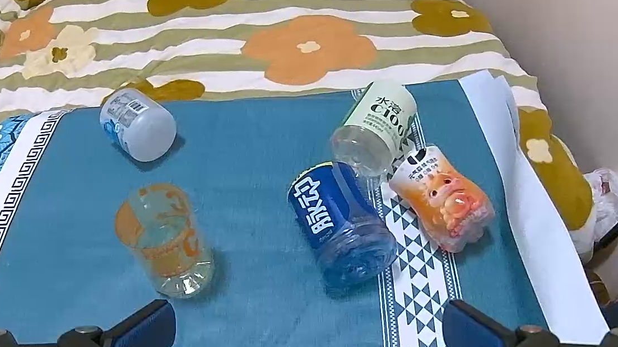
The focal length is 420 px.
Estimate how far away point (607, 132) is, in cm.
71.7
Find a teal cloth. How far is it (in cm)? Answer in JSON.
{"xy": [266, 344], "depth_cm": 30.8}
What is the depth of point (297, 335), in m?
0.312
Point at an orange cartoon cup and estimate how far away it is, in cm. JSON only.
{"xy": [453, 210], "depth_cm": 31.6}
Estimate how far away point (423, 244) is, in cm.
35.8
